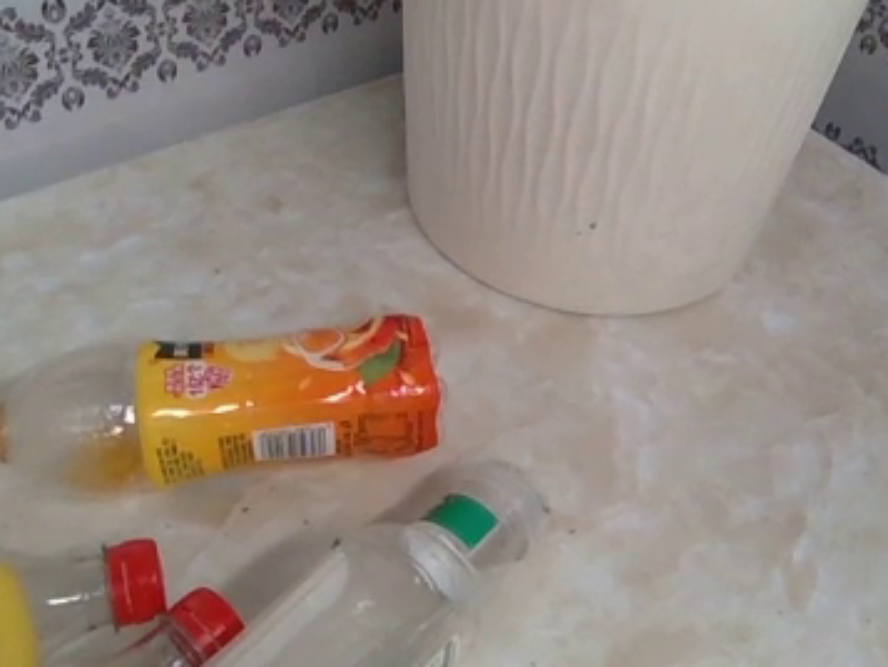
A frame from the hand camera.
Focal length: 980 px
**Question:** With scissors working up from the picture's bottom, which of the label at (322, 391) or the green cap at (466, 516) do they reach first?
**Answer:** the green cap

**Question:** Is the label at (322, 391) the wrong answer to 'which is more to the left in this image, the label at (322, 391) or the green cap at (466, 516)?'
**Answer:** no

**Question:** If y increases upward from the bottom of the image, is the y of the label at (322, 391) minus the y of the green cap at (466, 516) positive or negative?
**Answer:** positive

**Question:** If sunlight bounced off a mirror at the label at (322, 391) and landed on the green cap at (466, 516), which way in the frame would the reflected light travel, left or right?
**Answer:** right

